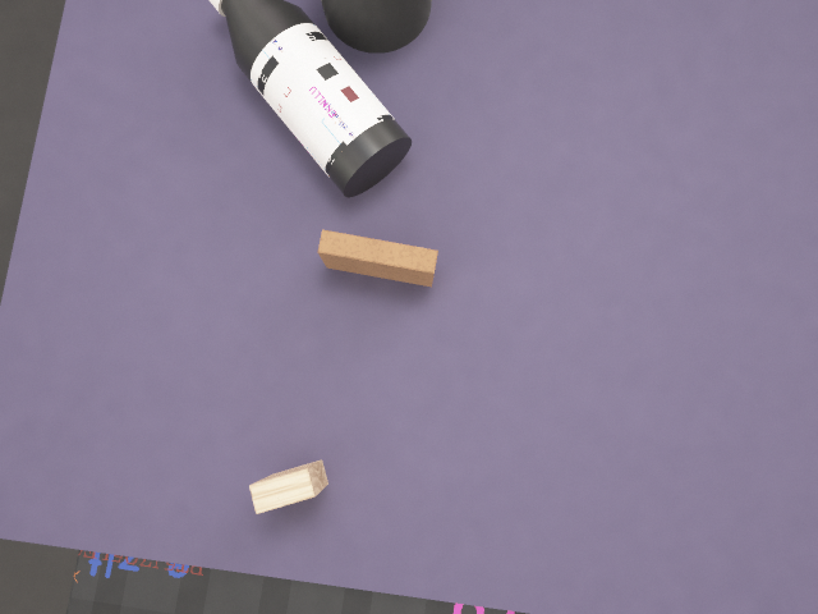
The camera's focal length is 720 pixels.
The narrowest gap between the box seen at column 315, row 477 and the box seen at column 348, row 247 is 121 mm.
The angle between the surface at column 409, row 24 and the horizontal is 89 deg.
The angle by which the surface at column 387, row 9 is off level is 90 deg.
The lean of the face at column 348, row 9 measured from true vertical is 0 deg.
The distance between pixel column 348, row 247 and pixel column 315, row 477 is 134 mm.
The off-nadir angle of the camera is 8 deg.
